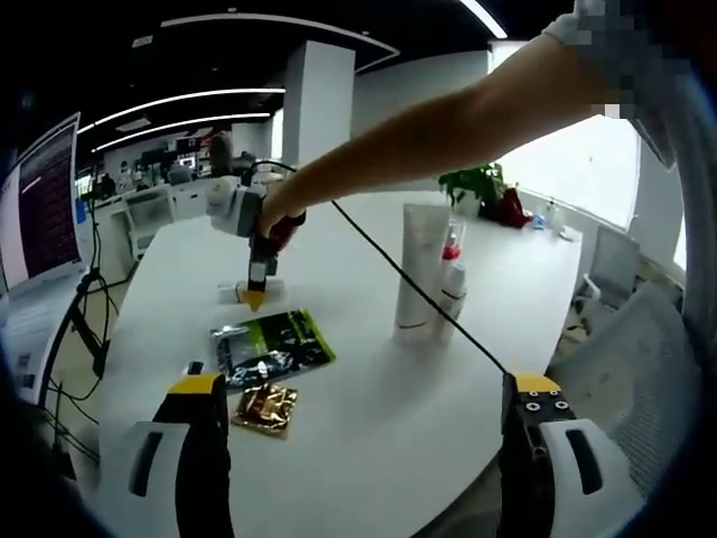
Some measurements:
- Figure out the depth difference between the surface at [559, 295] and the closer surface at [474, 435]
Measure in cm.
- approximately 25.7 centimeters
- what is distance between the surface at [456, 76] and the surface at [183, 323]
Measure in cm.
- approximately 318.6 centimeters
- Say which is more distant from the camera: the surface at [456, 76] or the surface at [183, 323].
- the surface at [456, 76]
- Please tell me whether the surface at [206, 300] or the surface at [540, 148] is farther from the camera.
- the surface at [540, 148]
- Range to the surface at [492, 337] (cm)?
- approximately 32.4 centimeters
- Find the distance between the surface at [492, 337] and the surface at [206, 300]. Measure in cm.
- approximately 49.1 centimeters
